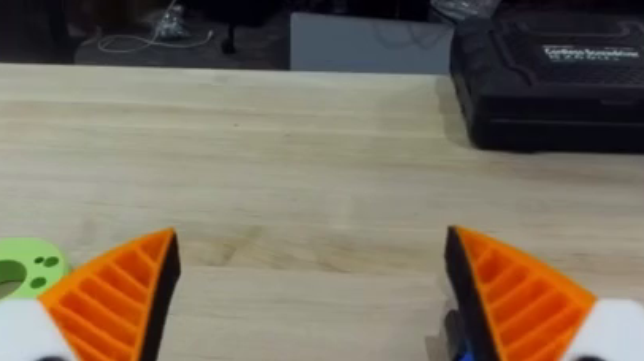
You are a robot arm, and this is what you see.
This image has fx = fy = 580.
(1) Quick one: depth of the spot at (306, 19)?
A: 280 cm
B: 154 cm
Solution: B
(2) How far back from the lens is the spot at (127, 11)?
A: 1064 cm
B: 305 cm
C: 569 cm
D: 1987 cm
Solution: B
(3) Please compare the spot at (124, 29) and the spot at (403, 167) and say which is nearer to the camera.
A: the spot at (403, 167)
B: the spot at (124, 29)
Solution: A
(4) Distance of the spot at (348, 165) from camera < 40 cm?
A: Yes
B: No
Solution: B
